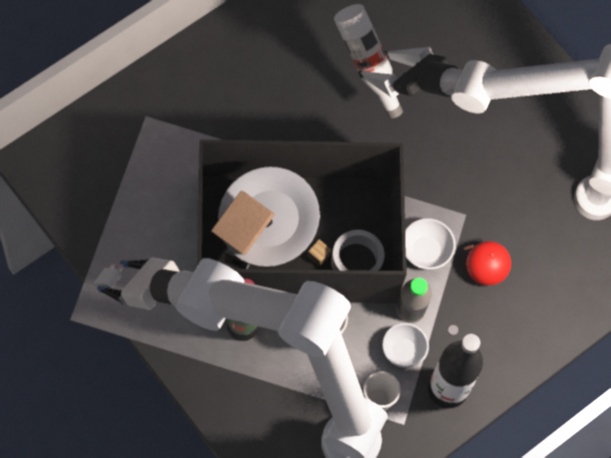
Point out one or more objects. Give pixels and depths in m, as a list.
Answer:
- block [319, 253]: 3.594 m

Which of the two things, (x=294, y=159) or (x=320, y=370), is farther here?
(x=294, y=159)

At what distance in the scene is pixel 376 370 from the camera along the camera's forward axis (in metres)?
3.556

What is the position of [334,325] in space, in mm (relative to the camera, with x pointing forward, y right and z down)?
(2948, 45, 151)

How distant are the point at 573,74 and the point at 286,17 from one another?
774 mm

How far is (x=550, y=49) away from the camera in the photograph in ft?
12.514

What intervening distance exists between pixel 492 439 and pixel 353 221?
0.821 metres

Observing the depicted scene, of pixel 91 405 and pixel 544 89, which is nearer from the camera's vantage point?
pixel 544 89

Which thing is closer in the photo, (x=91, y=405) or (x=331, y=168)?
(x=331, y=168)

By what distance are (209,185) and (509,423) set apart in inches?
39.90

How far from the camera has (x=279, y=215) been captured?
138.99 inches

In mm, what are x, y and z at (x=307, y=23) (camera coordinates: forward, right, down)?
(3800, 5, -413)

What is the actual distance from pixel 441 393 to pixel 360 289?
0.807 feet

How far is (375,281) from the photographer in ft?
11.432

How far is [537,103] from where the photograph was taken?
3.770 m

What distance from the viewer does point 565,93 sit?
12.406ft

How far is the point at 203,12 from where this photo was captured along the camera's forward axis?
378.1cm

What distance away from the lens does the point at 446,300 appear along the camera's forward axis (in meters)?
3.614
